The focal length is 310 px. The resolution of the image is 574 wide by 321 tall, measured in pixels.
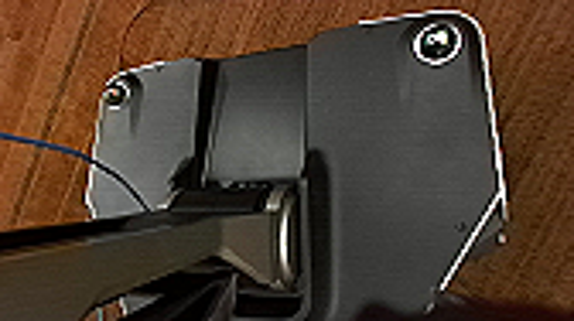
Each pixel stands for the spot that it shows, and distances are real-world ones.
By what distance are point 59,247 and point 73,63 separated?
1.09m

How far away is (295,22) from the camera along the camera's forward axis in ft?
2.49

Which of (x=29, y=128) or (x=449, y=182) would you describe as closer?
(x=449, y=182)

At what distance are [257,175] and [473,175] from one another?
29.1 cm

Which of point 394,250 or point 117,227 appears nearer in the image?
point 117,227

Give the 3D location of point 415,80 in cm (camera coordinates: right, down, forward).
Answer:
(17.0, -10.6, 40.7)

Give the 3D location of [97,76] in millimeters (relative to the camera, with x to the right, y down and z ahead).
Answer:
(-592, -263, 966)

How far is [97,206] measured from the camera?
0.55 m

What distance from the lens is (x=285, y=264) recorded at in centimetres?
33.2

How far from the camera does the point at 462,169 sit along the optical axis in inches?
14.96

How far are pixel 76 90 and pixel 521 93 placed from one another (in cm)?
119.9

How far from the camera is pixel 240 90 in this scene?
0.53 m

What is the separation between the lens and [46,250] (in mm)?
156

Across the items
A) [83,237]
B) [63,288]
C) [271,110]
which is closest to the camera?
[63,288]

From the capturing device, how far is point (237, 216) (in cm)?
28.5

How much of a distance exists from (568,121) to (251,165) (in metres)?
0.59

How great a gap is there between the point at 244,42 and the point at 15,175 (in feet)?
3.23

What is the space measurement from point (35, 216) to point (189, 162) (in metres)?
0.91

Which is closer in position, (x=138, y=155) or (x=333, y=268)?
(x=333, y=268)

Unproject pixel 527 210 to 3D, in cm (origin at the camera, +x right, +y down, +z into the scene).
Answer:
(45.5, 9.4, 58.0)

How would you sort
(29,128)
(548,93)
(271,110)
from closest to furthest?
(271,110), (548,93), (29,128)

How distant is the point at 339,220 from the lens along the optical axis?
407 mm

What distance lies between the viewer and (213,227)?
259 mm
